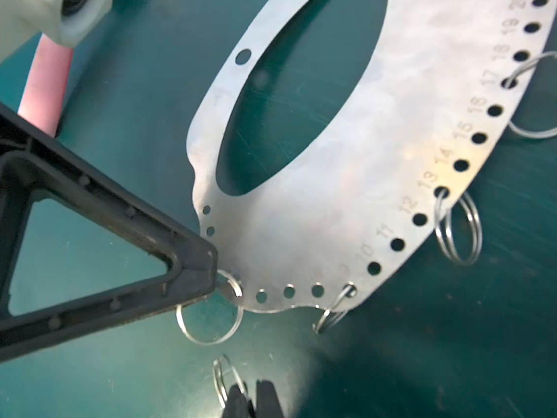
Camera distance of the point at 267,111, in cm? roughly 16.0 centimeters
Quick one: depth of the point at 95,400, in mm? roughly 165 millimeters
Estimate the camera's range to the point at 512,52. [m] roughly 0.120 meters
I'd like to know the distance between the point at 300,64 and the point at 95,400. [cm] roughly 18.9 centimeters
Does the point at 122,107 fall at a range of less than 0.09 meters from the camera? nope
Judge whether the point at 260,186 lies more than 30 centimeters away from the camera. nope
